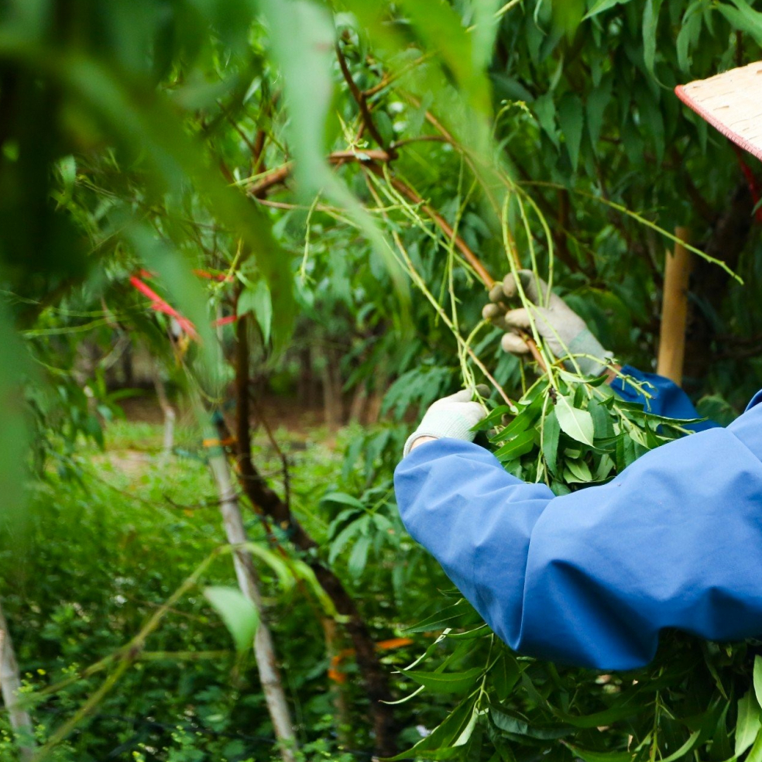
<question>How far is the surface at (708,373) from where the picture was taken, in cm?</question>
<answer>178.3</answer>
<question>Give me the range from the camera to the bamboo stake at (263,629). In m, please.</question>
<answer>1.682</answer>
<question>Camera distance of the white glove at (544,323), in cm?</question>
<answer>134.8</answer>
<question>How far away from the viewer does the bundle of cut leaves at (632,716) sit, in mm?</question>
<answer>1138</answer>
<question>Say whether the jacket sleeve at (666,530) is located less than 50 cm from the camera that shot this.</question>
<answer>No</answer>
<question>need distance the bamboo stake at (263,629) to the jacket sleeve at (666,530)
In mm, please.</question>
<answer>846</answer>
